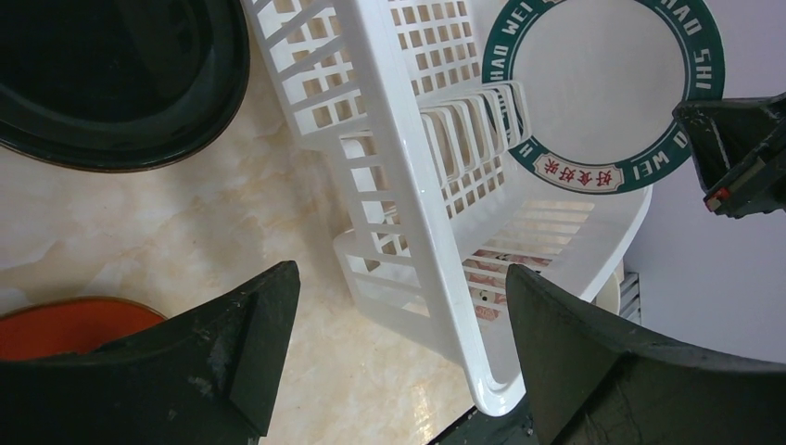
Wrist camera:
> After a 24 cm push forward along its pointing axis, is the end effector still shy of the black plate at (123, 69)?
nope
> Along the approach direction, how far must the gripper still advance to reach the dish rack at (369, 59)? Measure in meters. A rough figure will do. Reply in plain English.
The forward distance from the fingertips along the gripper's axis to the dish rack at (369, 59) is 0.07 m.
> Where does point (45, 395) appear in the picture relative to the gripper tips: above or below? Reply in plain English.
Point (45, 395) appears below the gripper tips in the picture.
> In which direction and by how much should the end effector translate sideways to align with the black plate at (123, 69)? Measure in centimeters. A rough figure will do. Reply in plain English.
I need to move sideways to line up with the black plate at (123, 69), and the move is 14 cm to the left.
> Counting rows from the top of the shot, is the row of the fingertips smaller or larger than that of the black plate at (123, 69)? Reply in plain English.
The row number is larger for the fingertips.
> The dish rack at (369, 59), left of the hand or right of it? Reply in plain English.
To grasp the dish rack at (369, 59), the jaws have to slide left.
